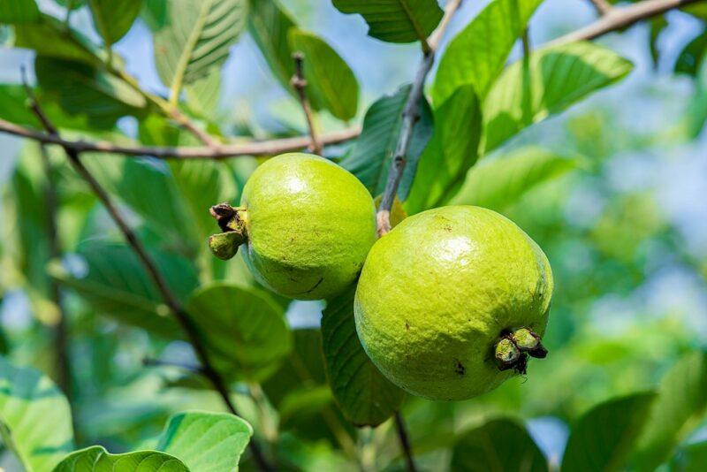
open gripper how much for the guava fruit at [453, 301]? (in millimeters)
64

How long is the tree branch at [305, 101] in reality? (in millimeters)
42

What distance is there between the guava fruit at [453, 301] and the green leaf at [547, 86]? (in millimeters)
168

